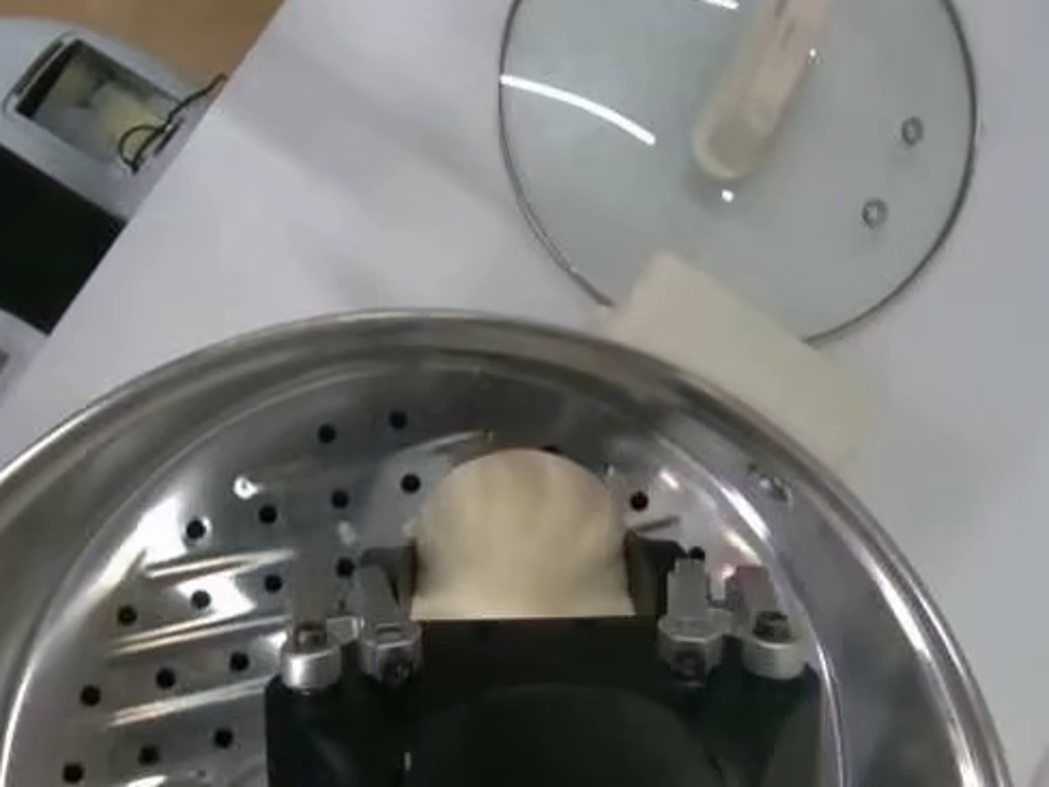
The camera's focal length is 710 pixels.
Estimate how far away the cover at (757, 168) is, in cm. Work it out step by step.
Actual span: about 27.7 cm
Edges: (508, 168), (970, 168)
Apparent span = 970 - 508 = 462 px
Distance = focal length * actual span / apparent span = 710 * 27.7 / 462 = 42.6 cm
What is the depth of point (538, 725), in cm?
12.6
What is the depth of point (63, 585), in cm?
22.0
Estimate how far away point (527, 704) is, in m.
0.13
